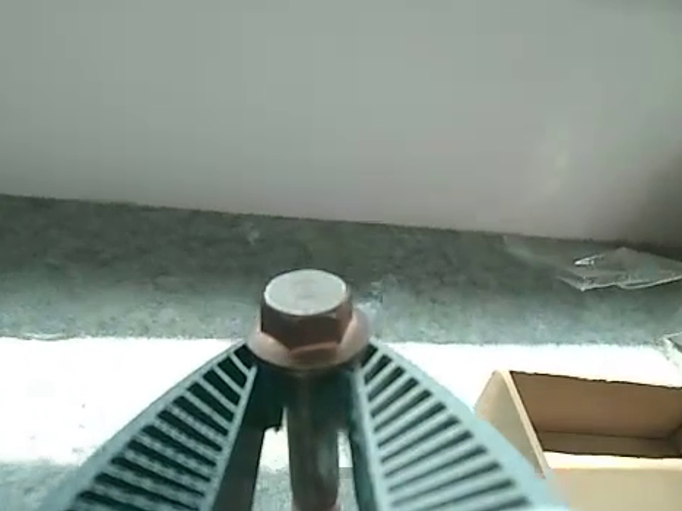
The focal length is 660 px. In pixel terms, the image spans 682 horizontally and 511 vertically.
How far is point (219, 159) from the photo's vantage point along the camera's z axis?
1.569 feet

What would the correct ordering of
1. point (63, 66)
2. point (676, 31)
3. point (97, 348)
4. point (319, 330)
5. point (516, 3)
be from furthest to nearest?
point (676, 31) > point (516, 3) > point (63, 66) > point (97, 348) > point (319, 330)

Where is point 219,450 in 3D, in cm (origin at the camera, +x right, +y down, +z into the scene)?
(-1.7, 2.7, 9.2)

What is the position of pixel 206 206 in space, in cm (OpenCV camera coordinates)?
(-10.3, -3.8, 50.1)

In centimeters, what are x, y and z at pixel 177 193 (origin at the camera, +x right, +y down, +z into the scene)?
(-12.2, -4.6, 48.7)

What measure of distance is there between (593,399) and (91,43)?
0.37 metres

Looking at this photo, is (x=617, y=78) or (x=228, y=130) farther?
(x=617, y=78)

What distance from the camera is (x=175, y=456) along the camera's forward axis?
0.09 metres

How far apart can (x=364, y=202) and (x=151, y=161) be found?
0.17 m

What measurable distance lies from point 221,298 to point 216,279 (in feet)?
0.06

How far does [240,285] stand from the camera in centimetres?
44.5

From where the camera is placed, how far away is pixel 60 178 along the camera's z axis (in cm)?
45.6

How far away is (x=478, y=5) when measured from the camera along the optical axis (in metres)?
0.45

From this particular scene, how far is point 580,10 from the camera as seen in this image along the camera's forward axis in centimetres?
47.2

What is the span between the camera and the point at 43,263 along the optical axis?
41.2 centimetres

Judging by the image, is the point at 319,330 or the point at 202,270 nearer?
the point at 319,330

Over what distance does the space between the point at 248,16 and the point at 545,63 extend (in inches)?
8.79

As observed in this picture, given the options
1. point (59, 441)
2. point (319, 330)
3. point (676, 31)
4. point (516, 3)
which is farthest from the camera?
point (676, 31)

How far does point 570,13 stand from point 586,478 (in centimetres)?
31.1

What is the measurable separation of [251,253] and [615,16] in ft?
1.02

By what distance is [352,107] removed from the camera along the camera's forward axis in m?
0.48

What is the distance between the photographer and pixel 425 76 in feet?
1.56

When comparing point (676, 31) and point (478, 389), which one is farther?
point (676, 31)
